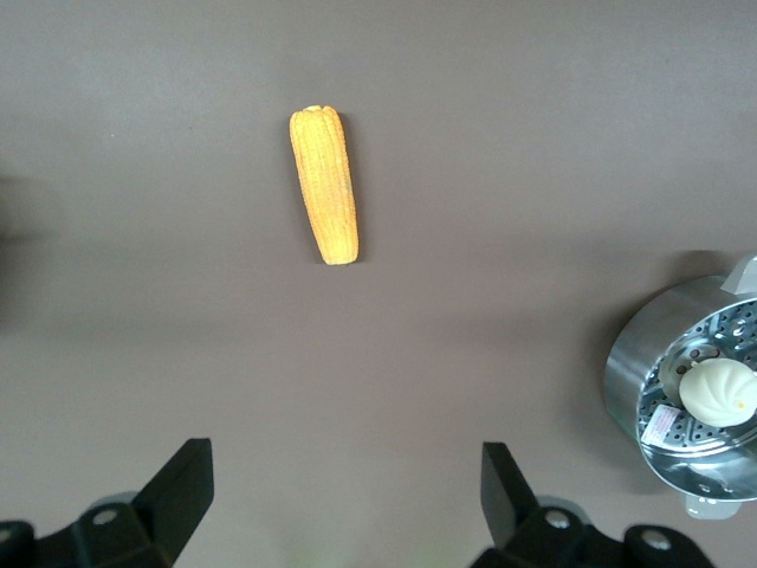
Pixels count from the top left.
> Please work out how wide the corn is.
That'd be about 4.8 centimeters.
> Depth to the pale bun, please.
Roughly 50.4 centimeters.
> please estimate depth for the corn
About 43.8 centimeters.
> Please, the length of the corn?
I make the corn about 15.5 centimeters.
